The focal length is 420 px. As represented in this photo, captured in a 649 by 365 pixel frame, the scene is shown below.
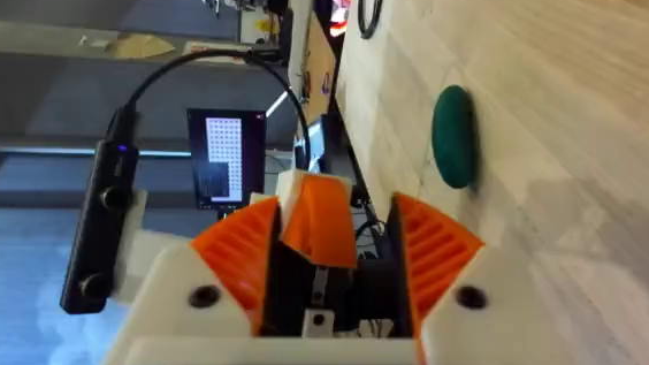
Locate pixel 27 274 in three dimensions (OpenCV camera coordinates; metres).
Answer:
(-1.818, 0.564, 2.571)

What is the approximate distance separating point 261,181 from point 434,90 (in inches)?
70.96

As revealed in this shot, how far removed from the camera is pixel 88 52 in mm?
3048

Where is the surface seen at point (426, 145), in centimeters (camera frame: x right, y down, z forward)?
(10.9, -4.0, 45.2)

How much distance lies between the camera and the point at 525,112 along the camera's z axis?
0.963ft

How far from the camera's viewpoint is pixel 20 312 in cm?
239.3

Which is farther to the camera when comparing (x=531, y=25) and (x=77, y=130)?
(x=77, y=130)

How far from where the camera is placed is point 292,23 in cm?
256.5

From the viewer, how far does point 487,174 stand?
0.337 m

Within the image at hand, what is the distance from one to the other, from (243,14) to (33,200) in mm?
3387

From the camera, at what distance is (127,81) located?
3.113 meters

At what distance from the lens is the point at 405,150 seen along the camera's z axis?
505mm

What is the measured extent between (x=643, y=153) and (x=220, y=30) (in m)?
5.288

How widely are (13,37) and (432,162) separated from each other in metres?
3.658

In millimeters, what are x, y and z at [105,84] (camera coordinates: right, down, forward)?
(-1615, -722, 3107)

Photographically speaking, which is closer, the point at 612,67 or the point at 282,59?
the point at 612,67

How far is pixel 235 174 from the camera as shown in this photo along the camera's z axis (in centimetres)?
215.6

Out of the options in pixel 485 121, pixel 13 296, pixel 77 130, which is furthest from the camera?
pixel 77 130

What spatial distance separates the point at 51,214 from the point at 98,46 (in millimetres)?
1273

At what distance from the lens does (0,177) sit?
3.086m

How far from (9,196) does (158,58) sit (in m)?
1.437

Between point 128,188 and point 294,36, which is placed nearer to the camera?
point 128,188

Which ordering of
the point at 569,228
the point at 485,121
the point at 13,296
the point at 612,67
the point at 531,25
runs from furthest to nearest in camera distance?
the point at 13,296, the point at 485,121, the point at 531,25, the point at 569,228, the point at 612,67
